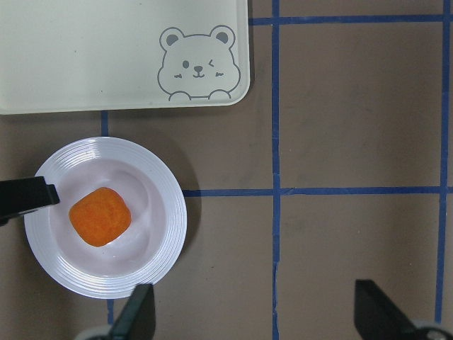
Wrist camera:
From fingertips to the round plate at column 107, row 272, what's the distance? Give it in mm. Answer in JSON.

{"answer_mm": 367}

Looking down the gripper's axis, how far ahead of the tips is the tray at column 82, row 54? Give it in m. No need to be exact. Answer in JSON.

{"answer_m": 0.31}

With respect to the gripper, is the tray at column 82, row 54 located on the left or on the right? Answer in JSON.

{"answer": "left"}

